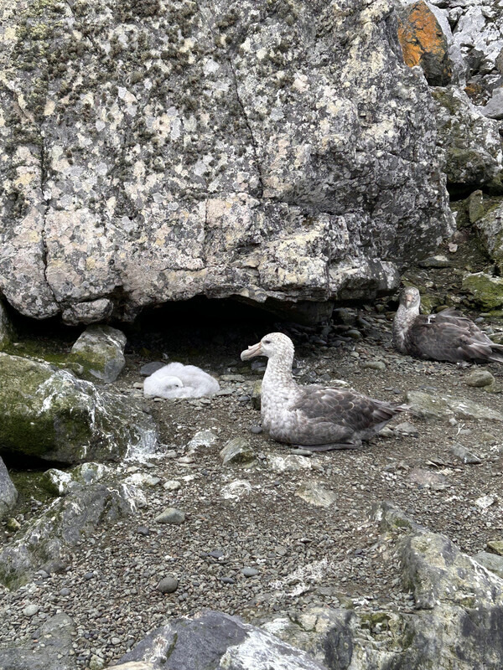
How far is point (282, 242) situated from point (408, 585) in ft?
12.5

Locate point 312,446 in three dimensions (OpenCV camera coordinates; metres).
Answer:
(0.48, 0.89, 5.31)

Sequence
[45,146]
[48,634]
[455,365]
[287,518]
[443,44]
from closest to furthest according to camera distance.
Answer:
[48,634] < [287,518] < [45,146] < [455,365] < [443,44]

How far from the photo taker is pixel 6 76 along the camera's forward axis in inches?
244

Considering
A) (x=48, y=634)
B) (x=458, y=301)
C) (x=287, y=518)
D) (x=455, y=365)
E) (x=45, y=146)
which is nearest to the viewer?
(x=48, y=634)

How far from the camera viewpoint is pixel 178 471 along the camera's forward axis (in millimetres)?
4859

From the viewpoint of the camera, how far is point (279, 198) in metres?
6.54

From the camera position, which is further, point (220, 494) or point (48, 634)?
point (220, 494)

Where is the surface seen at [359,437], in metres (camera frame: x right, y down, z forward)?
(0.87, 0.83, 5.42)

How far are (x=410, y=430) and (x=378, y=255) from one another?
7.67 feet

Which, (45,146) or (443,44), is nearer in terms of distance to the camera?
(45,146)

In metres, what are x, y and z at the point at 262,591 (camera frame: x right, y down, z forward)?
(0.06, 1.34, 3.48)

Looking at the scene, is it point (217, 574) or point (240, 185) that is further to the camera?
point (240, 185)

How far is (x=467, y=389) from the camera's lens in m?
6.88

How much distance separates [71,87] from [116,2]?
916mm

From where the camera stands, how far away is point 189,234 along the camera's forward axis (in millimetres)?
6453

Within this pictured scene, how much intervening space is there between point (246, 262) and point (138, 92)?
6.29 ft

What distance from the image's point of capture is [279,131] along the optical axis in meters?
6.50

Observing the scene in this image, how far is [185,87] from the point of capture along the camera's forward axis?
6430 millimetres

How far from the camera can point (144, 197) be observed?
21.1ft

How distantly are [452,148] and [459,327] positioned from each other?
4567 millimetres

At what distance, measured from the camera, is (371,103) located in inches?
267

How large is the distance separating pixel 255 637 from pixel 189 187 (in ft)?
15.3
